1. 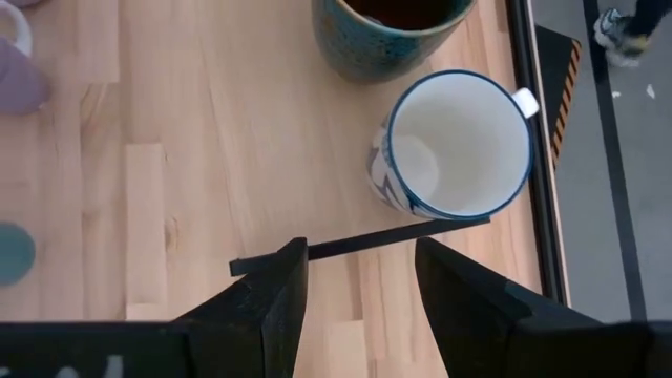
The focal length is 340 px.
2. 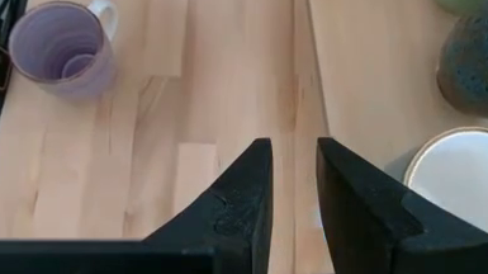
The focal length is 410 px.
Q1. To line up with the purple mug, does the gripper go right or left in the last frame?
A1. Left

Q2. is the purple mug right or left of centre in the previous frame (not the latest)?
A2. Left

